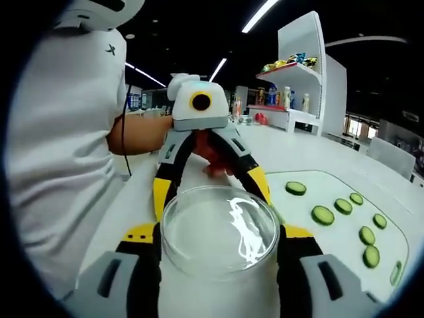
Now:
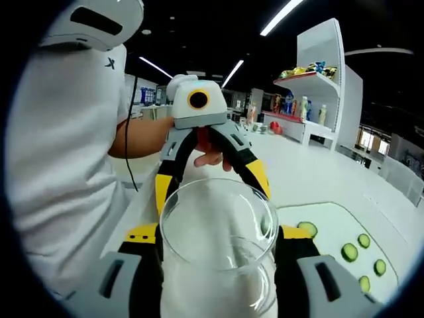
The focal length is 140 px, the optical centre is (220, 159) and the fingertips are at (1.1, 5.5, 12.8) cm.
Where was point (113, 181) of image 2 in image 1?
[109, 166]
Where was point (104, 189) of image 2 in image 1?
[101, 171]
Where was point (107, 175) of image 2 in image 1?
[103, 158]
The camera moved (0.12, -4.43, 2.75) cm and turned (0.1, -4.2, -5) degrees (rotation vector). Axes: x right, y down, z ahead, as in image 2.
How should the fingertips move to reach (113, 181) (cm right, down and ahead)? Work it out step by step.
Match in image 1: (109, 166)
Lens distortion: too large to triangulate
Estimated depth ~ 18.6 cm
Right of the camera ~ -18.3 cm
Down from the camera ~ 3.9 cm
From the fingertips = (right, down, depth) - fingertips = (-18.3, 3.9, 18.6) - (1.1, 5.5, 12.8) = (-19.4, -1.6, 5.8) cm
Between the fingers? no
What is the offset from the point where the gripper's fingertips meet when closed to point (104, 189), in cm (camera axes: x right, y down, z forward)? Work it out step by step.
Match in image 1: (101, 171)
Lens distortion: too large to triangulate
Estimated depth ~ 15.1 cm
Right of the camera ~ -17.2 cm
Down from the camera ~ 4.4 cm
From the fingertips = (right, down, depth) - fingertips = (-17.2, 4.4, 15.1) - (1.1, 5.5, 12.8) = (-18.3, -1.1, 2.3) cm
Between the fingers? no
